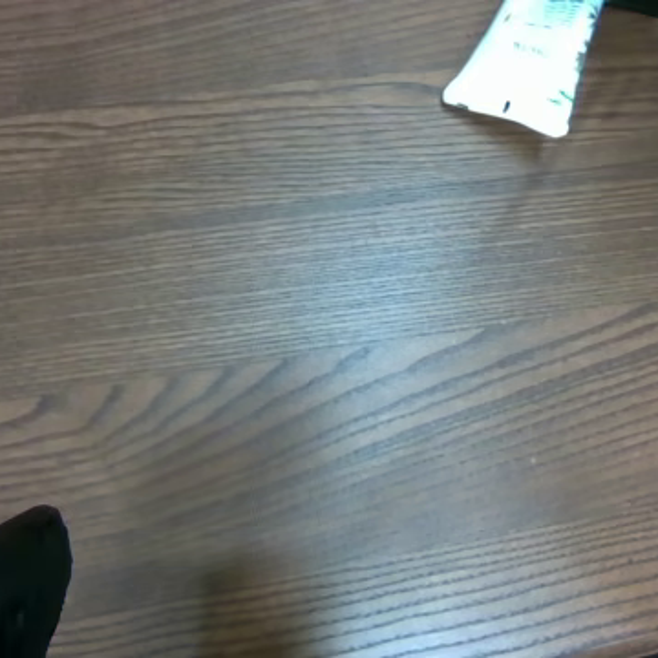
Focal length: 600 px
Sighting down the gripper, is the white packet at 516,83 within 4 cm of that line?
no
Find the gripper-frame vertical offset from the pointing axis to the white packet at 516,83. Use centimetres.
4.9 cm up
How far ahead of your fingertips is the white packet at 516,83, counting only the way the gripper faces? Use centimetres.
31.8 cm
